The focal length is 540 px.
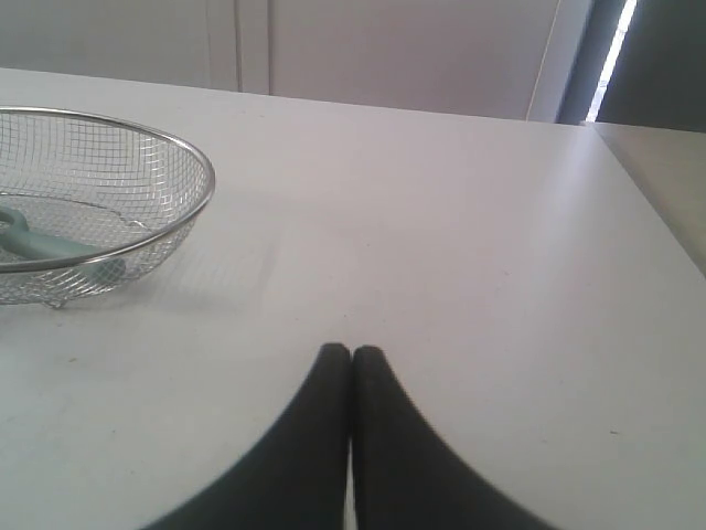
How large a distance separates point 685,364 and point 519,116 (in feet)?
2.655

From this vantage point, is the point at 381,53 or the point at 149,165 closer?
the point at 149,165

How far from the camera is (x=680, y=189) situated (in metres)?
0.560

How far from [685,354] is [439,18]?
0.788 m

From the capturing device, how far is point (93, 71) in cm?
104.3

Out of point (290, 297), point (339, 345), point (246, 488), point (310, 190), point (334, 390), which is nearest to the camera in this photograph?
point (246, 488)

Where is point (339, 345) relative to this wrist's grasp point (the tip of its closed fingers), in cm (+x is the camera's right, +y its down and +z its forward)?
(-0.9, 2.8, 20.7)

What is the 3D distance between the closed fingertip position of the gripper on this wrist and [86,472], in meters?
0.204

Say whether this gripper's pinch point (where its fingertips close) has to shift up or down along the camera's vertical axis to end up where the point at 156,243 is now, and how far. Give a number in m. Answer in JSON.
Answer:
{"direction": "up", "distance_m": 0.033}

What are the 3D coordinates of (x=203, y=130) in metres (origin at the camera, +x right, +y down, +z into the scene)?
(-0.165, -0.124, 0.605)

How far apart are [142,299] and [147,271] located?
0.024 meters

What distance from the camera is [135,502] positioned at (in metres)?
0.249

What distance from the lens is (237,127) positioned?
2.032 feet

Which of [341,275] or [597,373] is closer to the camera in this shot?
[597,373]

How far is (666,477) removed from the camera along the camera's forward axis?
27.5 cm

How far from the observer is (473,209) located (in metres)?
0.494

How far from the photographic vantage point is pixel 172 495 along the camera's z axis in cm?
25.2

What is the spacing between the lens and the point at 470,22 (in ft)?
3.215

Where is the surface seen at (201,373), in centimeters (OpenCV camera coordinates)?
(-8.6, 7.5, 31.2)

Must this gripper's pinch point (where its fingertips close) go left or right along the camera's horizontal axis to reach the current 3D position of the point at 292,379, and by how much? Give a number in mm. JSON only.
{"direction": "left", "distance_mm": 35}

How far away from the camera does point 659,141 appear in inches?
26.05

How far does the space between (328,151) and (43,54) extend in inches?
29.23

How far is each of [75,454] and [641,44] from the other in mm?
949

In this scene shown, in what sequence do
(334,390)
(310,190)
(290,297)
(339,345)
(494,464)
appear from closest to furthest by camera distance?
(334,390) → (494,464) → (339,345) → (290,297) → (310,190)

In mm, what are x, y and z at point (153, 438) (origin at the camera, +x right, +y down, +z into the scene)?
(-100, 99, 276)

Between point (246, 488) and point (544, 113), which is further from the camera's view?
point (544, 113)

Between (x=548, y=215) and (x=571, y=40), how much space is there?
2.106 feet
